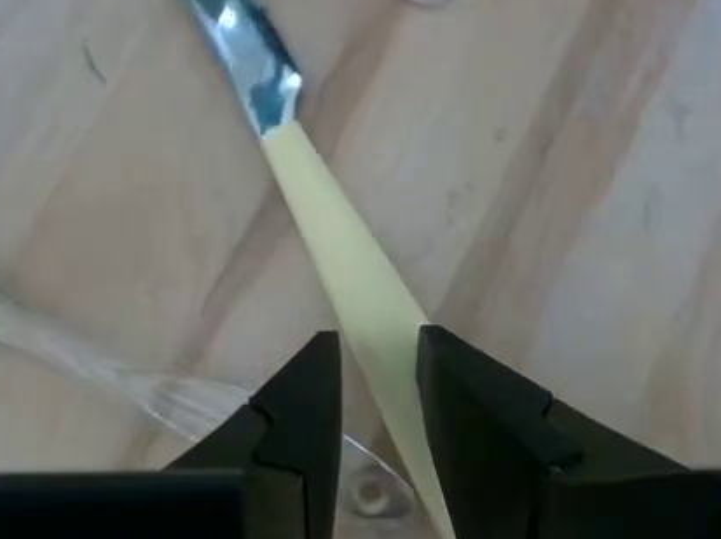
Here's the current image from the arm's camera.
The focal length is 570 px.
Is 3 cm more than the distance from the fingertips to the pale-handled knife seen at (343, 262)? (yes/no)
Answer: yes
